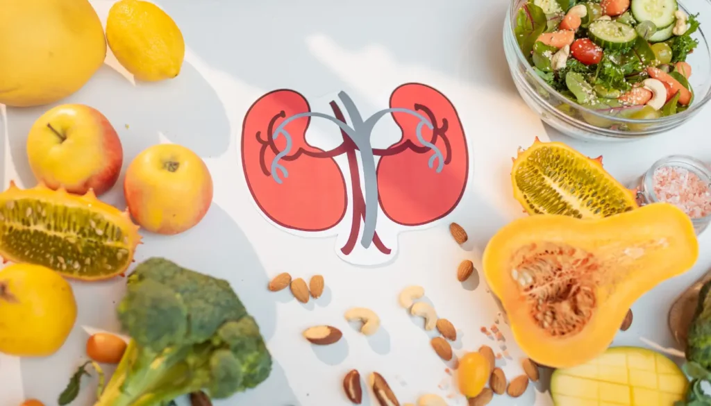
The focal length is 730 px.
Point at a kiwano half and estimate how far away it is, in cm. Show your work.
Location: (566, 182)
Endpoints: (512, 168), (636, 204)
Span in the image = √((636 − 512)² + (204 − 168)²) = 129 px
Real span ≈ 10.2 cm
Distance = focal length × real span / span in the image = 730 × 10.2 / 129 = 57.7 cm
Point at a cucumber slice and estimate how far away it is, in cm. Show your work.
Location: (612, 34)
Endpoints: (587, 30), (636, 39)
Span in the image = √((636 − 587)² + (39 − 30)²) = 50 px
Real span ≈ 4.2 cm
Distance = focal length × real span / span in the image = 730 × 4.2 / 50 = 61.3 cm
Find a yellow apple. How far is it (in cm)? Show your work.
Location: (75, 149)
Endpoints: (31, 128), (120, 171)
Span in the image = √((120 − 31)² + (171 − 128)²) = 99 px
Real span ≈ 7.1 cm
Distance = focal length × real span / span in the image = 730 × 7.1 / 99 = 52.4 cm
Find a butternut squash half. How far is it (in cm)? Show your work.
Location: (583, 275)
Endpoints: (504, 309), (691, 228)
Span in the image = √((691 − 504)² + (309 − 228)²) = 204 px
Real span ≈ 15.0 cm
Distance = focal length × real span / span in the image = 730 × 15.0 / 204 = 53.7 cm
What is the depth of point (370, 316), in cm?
54.2
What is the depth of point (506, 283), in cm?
53.6
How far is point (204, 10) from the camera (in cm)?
62.4
